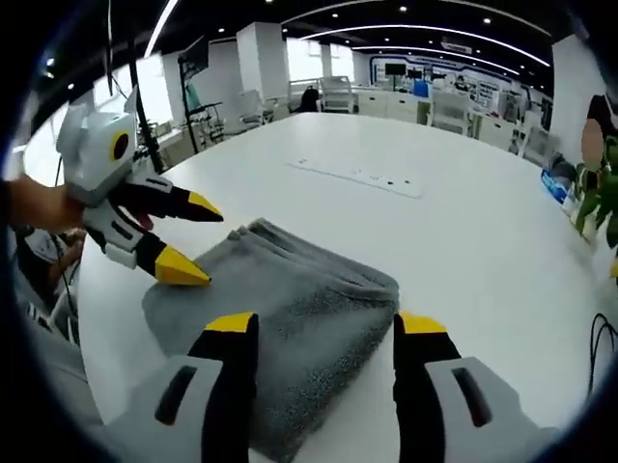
depth reading for the towel located at (x=290, y=299) (centimetres): 15.5
depth reading for the spot at pixel (x=178, y=271) (centimetres): 14.8
depth reading for the spot at pixel (x=413, y=307) (centimetres): 16.8
depth reading for the spot at pixel (x=456, y=203) (centimetres): 28.7
depth reading for the spot at pixel (x=403, y=149) (centimetres): 47.9
depth reading for the spot at pixel (x=468, y=344) (centimetres): 12.5
